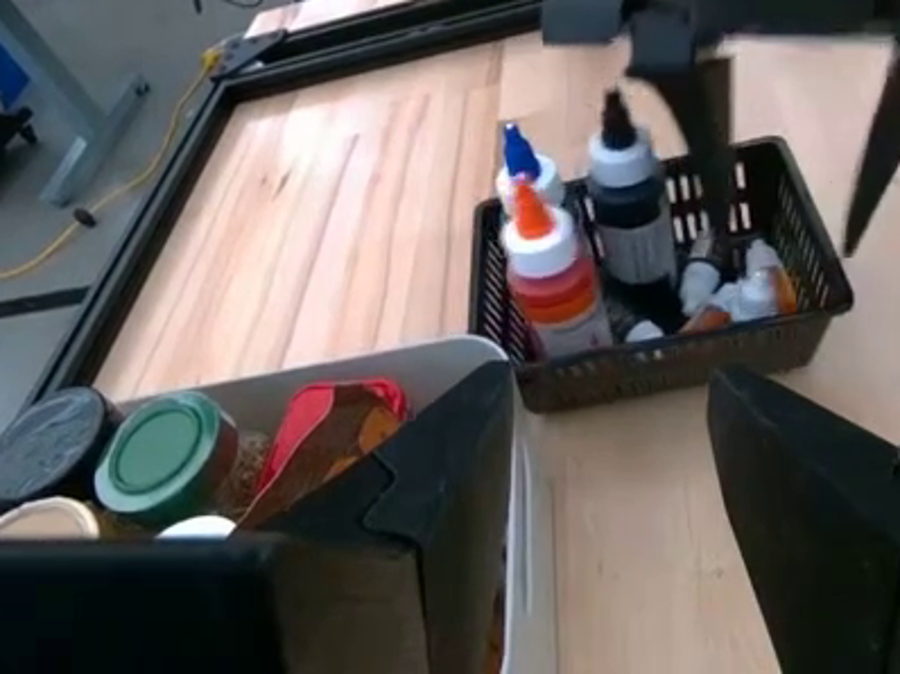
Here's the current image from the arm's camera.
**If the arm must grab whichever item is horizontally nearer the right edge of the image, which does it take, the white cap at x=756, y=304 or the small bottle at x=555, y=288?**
The white cap

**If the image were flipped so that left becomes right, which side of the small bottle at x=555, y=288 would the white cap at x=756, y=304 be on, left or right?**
Left

